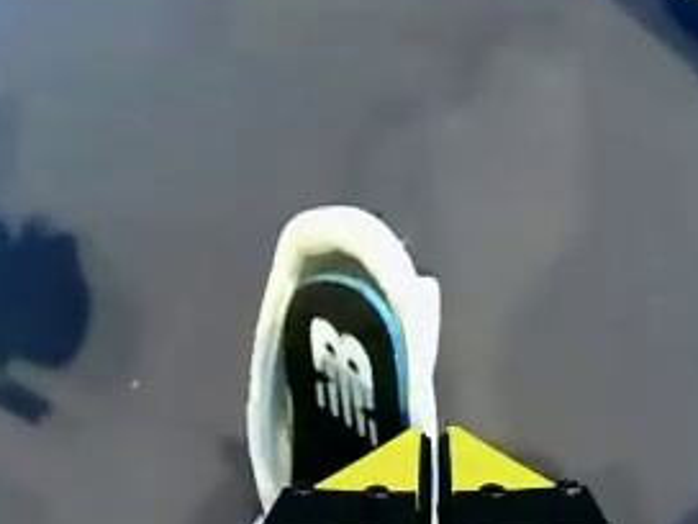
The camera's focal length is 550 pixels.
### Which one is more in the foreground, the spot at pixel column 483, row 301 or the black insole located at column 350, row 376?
The black insole located at column 350, row 376.

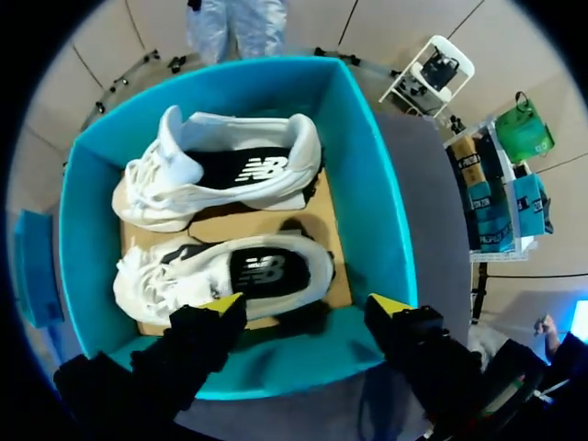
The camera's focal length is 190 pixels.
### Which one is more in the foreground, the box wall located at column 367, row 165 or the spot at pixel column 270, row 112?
The box wall located at column 367, row 165.

